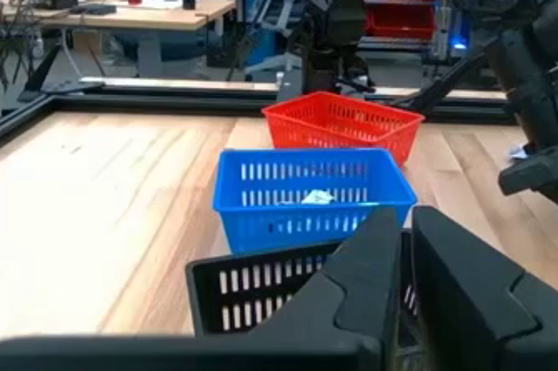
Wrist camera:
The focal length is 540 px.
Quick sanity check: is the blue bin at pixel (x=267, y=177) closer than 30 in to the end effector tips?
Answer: Yes
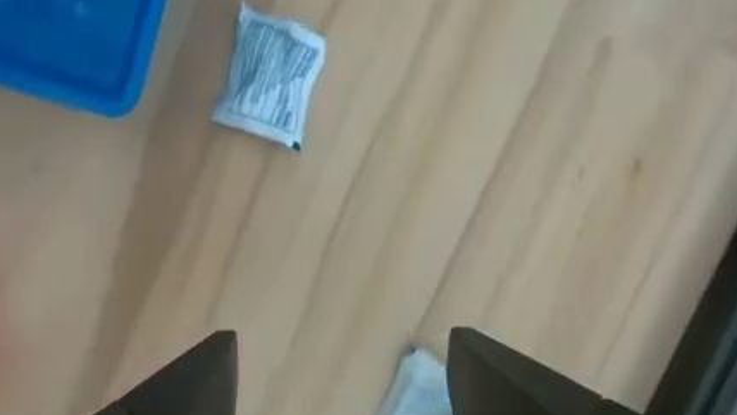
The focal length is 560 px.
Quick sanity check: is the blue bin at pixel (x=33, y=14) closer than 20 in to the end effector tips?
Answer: Yes
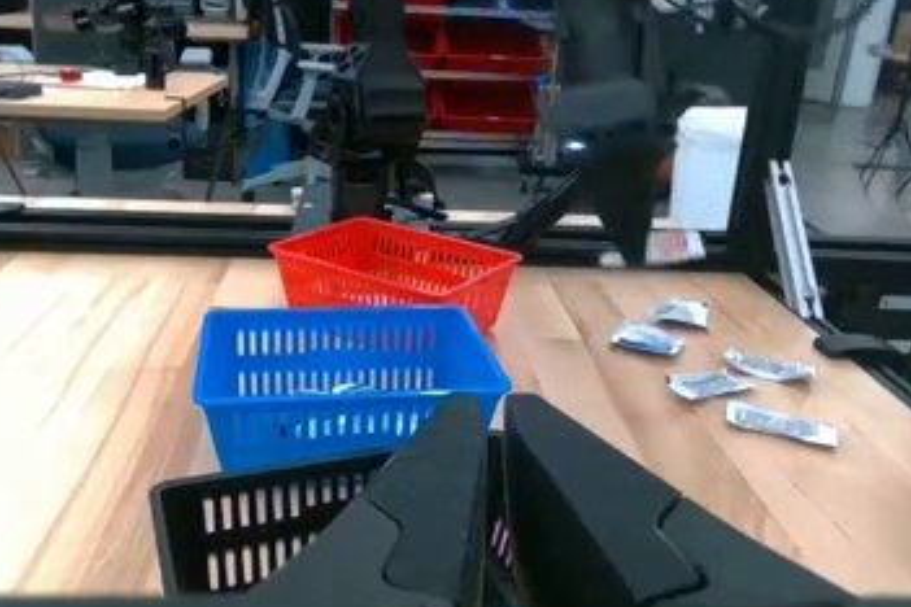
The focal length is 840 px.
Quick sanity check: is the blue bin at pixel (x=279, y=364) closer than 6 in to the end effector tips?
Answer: No
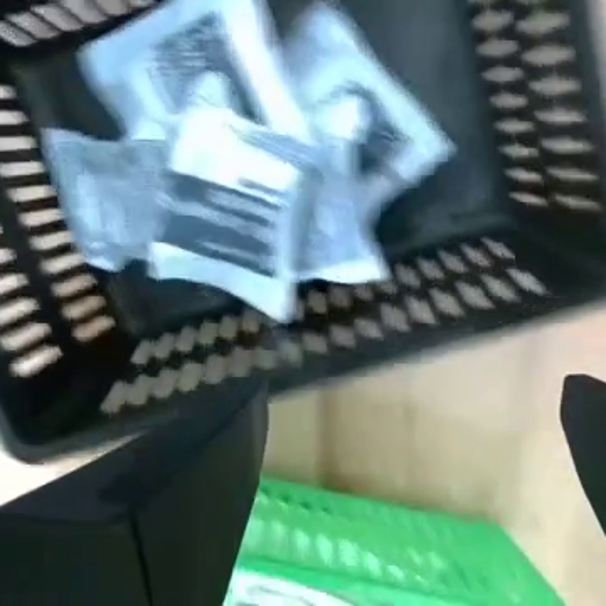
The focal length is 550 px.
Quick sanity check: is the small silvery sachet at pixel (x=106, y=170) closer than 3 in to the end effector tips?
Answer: No
